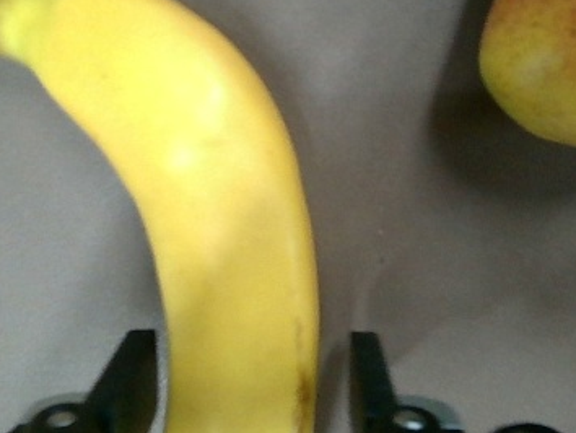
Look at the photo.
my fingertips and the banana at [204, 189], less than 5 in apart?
Yes.

